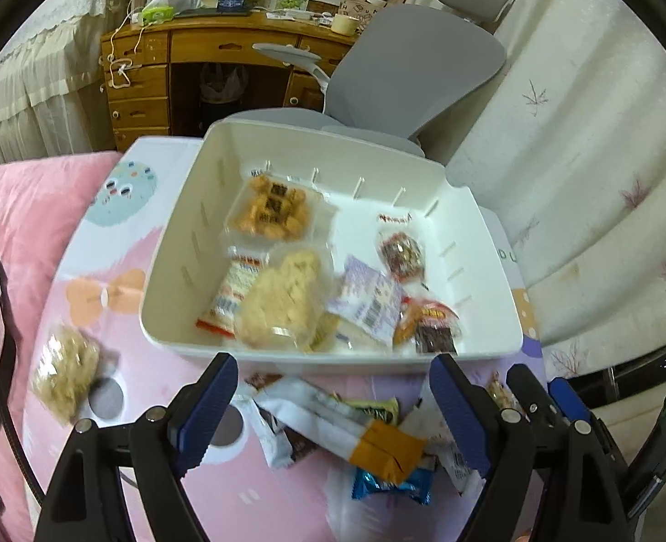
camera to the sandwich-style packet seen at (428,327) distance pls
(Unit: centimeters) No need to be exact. Close to 28 cm.
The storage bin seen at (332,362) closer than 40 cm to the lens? Yes.
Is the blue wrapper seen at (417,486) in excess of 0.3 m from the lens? No.
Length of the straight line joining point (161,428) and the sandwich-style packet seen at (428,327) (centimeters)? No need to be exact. That's roughly 26 cm.
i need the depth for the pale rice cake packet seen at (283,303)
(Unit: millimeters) Roughly 208 mm from the viewpoint.
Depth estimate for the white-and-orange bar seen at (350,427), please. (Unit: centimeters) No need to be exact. Around 17 cm.
